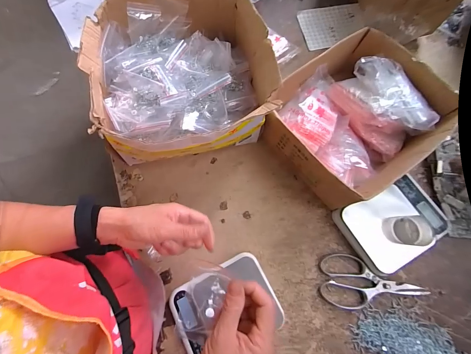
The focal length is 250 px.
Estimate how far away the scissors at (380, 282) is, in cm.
48.9
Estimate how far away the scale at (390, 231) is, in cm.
52.0
